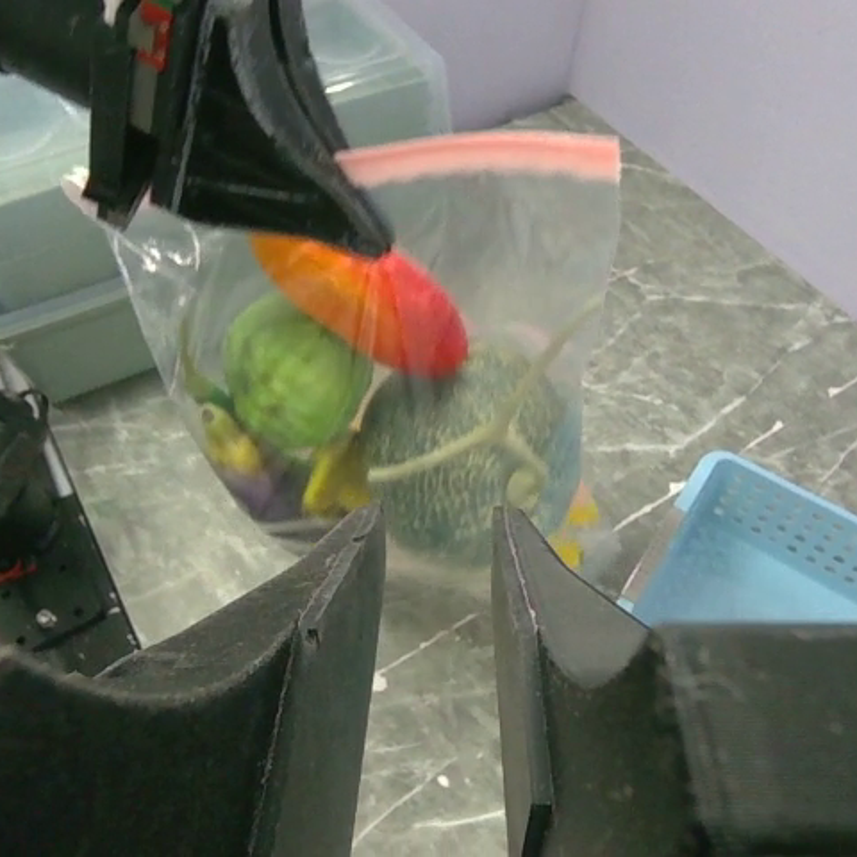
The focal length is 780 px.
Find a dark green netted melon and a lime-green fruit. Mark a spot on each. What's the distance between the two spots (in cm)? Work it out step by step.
Dark green netted melon: at (425, 415), depth ≈ 35.2 cm
Lime-green fruit: at (295, 374), depth ≈ 33.8 cm
Gap across the image ≈ 5.9 cm
Depth gap = 35.2 - 33.8 = 1.4 cm
Distance = √(gap across the image² + depth gap²) = √(5.9² + 1.4²) = 6.1 cm
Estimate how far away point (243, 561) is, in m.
0.591
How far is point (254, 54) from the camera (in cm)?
22.2
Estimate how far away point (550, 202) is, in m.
0.272
